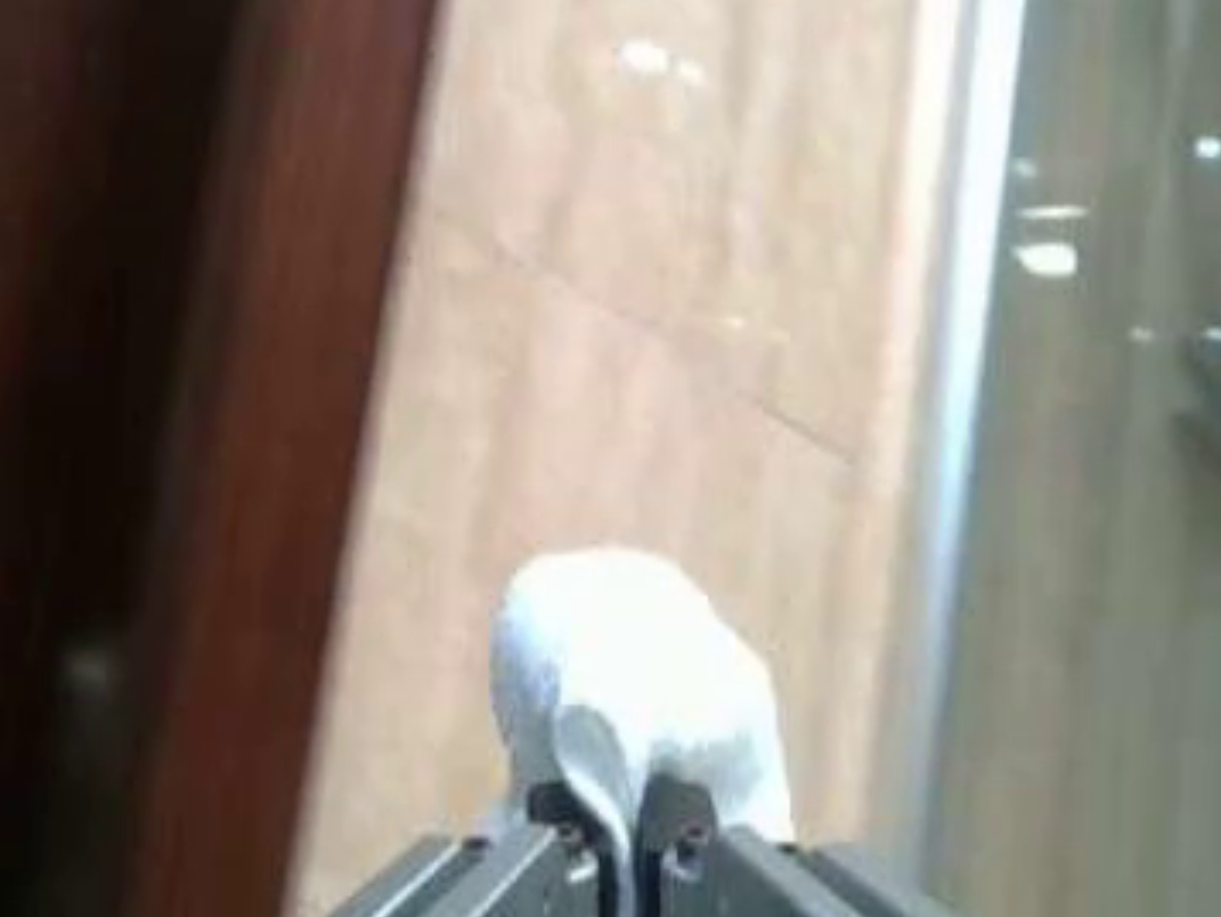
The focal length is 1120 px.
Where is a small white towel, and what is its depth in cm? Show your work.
Pixel: (624, 679)
Edges: (512, 753), (773, 715)
Size in pixels = sqrt((773 - 512)**2 + (753 - 715)**2) = 264 px
Actual size ~ 4.9 cm
Distance from the camera = focal length * actual size / size in pixels = 1120 * 4.9 / 264 = 20.8 cm
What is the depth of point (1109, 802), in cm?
76.2
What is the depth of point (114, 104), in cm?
49.0
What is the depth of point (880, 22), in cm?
76.2
